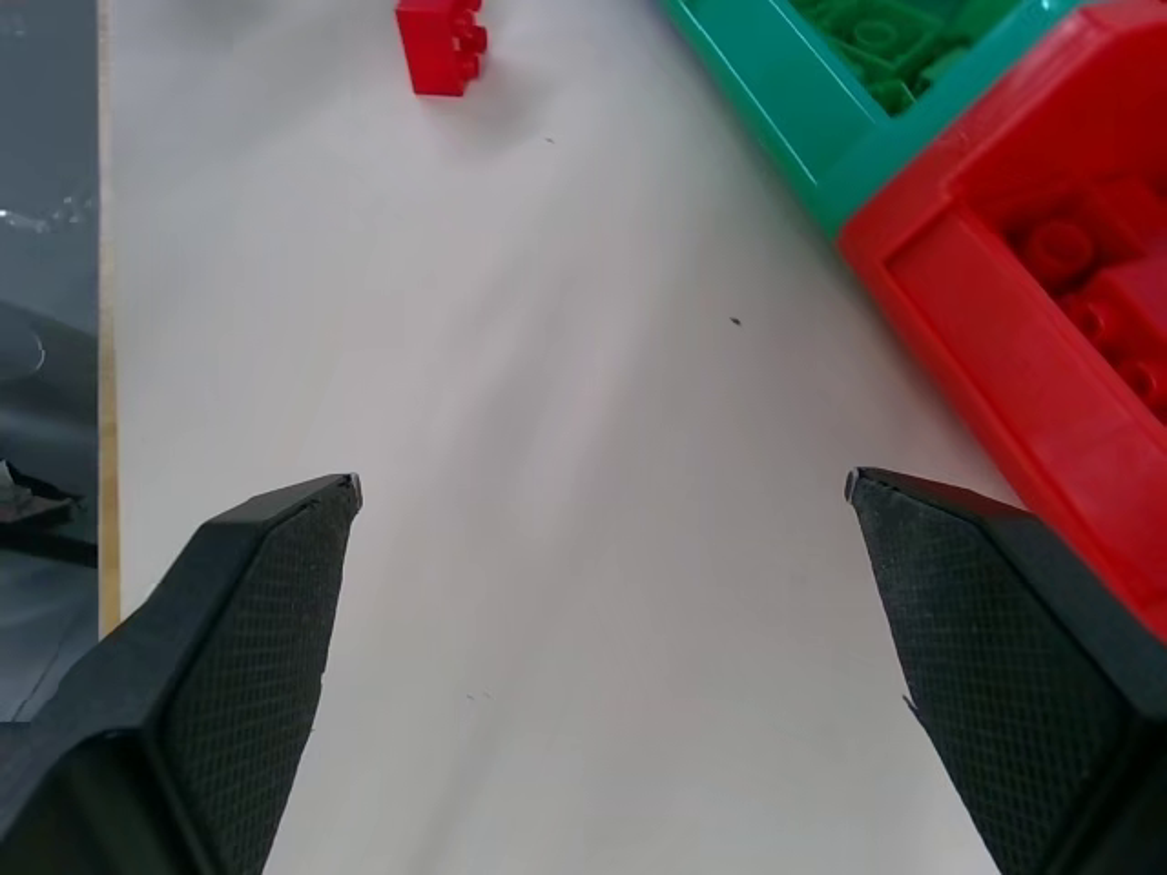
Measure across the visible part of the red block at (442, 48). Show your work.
Physical size ~ 3.0 cm
Endpoints: (405, 48), (485, 48)
Apparent size = 485 - 405 = 80 px
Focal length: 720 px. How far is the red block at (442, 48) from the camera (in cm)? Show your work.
Distance from the camera = focal length * physical size / apparent size = 720 * 3.0 / 80 = 27.0 cm
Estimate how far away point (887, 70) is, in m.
0.233
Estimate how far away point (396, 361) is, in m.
0.217
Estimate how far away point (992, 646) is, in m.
0.070
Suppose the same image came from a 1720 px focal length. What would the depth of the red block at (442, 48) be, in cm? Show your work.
Distance from the camera = focal length * physical size / apparent size = 1720 * 3.0 / 80 = 64.5 cm
